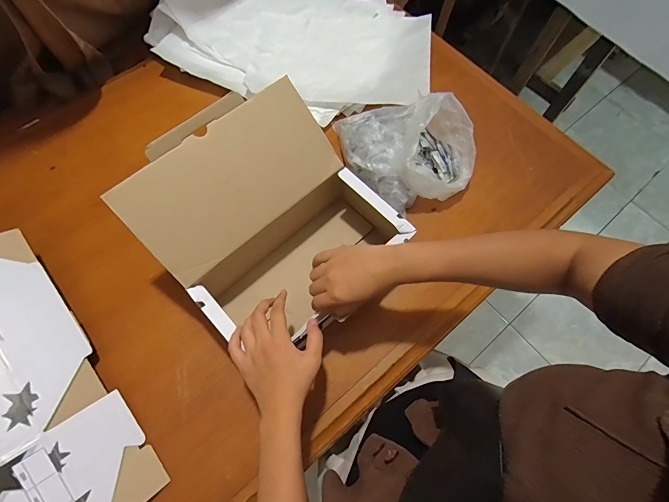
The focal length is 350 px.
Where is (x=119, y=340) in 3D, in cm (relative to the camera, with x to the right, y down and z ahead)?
(-32.0, 13.3, 52.6)

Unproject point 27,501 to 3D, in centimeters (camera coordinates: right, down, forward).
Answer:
(-34.8, 28.3, 39.9)

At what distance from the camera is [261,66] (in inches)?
26.74

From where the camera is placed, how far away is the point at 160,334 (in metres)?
0.535

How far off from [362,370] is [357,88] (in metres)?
0.504

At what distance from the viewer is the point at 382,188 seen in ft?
1.926

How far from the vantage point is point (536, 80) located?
140.1 centimetres

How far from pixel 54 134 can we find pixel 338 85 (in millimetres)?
543

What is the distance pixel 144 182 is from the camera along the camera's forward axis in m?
0.420

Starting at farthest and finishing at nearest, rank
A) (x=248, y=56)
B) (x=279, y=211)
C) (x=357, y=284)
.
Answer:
(x=248, y=56) > (x=279, y=211) > (x=357, y=284)

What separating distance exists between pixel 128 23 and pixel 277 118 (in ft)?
1.560

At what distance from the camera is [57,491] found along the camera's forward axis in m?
0.415

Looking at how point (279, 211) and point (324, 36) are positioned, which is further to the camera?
point (324, 36)

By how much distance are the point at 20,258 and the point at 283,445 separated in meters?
0.459

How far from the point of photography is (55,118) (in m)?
0.675

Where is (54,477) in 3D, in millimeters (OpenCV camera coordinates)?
(-332, 269, 419)

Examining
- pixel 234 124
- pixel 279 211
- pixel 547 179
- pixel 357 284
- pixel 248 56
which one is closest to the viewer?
pixel 357 284

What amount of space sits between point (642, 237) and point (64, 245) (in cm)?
191.6

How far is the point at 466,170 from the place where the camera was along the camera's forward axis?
0.601 m

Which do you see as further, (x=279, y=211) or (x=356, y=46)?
(x=356, y=46)

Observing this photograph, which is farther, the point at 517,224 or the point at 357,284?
the point at 517,224

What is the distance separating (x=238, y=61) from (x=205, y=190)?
14.37 inches

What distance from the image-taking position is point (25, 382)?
1.458ft
